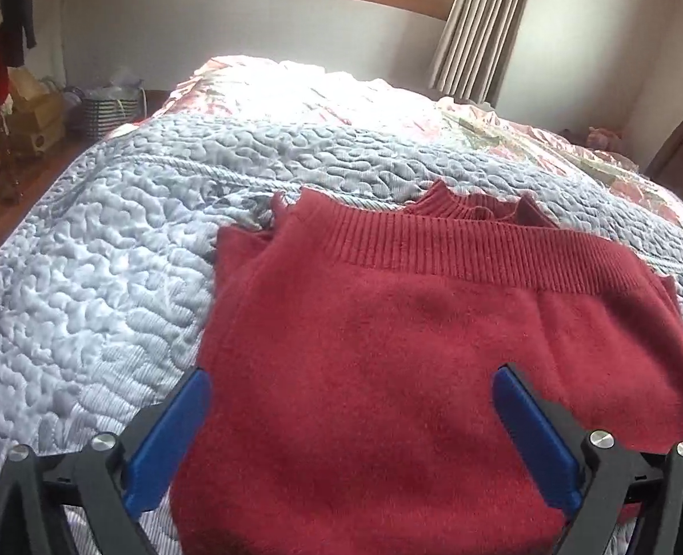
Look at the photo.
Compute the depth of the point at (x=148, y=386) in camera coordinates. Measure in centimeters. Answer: ~18 centimeters
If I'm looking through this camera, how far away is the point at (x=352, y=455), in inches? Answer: ~7 inches
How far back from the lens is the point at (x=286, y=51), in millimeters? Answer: ~1501 millimeters
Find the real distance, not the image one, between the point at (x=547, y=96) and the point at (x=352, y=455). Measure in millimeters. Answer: ~1941 millimeters
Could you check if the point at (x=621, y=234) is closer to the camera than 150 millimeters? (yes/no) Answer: no
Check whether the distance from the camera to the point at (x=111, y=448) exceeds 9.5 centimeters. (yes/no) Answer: no
